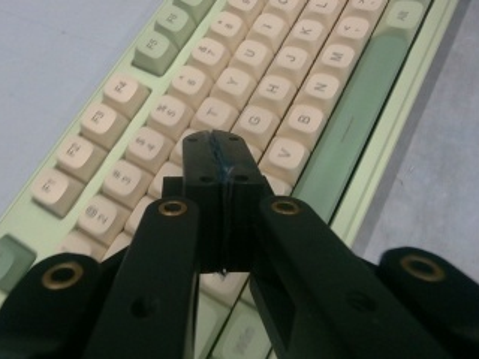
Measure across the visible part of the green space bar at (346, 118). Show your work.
Physical size: about 1.7 cm
Edges: (334, 113), (370, 130)
Size in pixels = sqrt((370 - 334)^2 + (130 - 113)^2) = 40 px
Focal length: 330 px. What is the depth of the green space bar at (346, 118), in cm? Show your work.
Depth = focal length * physical size / size in pixels = 330 * 1.7 / 40 = 14.0 cm
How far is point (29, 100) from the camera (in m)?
0.217
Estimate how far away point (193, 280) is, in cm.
6.0
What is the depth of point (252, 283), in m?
0.088
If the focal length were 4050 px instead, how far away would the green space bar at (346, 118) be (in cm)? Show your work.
Depth = focal length * physical size / size in pixels = 4050 * 1.7 / 40 = 172.1 cm
